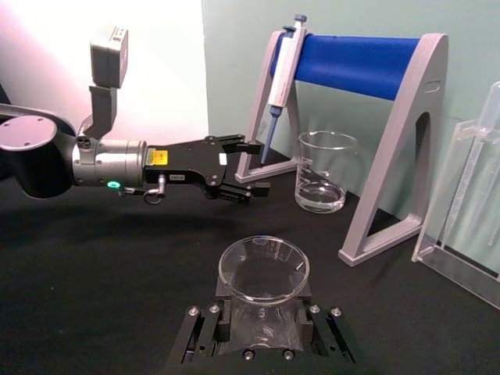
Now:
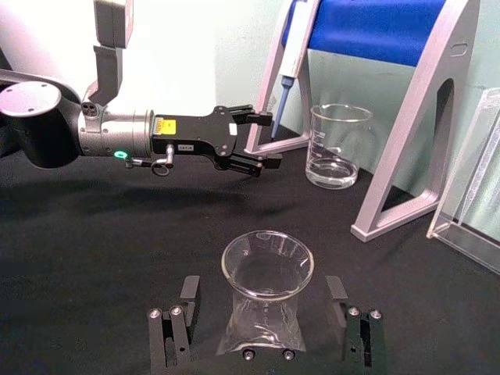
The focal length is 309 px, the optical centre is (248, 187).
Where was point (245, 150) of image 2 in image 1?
[236, 175]
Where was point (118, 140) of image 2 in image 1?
[111, 171]
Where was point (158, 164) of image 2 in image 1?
[150, 194]
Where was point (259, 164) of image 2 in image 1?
[248, 193]
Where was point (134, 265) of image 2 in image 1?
[126, 293]
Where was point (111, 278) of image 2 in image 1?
[102, 307]
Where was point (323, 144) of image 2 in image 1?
[311, 170]
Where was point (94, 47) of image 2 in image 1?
[90, 87]
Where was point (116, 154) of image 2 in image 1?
[109, 184]
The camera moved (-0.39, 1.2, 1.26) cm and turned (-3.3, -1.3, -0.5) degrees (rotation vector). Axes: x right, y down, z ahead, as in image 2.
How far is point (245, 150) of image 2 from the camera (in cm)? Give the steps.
Same point in image 1: (236, 175)
Lens distortion: small
With the camera's turn undone = (236, 175) rotated by (3.3, 1.3, 0.5) degrees = (243, 157)
Parallax in y = 157 - 150 = 7 px, too small to triangulate
Estimated depth: about 60.9 cm
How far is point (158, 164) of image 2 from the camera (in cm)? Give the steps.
Same point in image 1: (150, 194)
Lens distortion: small
With the camera's turn undone = (150, 194) rotated by (3.3, 1.3, 0.5) degrees = (158, 175)
Parallax in y = 175 - 164 = 11 px
Pixels from centre = 175 - 187 = -12 px
Depth = (focal length * move down - pixels from centre * move ahead) / parallax = (309 * 1.2 - (-12) * 1.26) / 11 = (370.8 - (-15.12)) / 11 = 385.92 / 11 = 35.1 cm
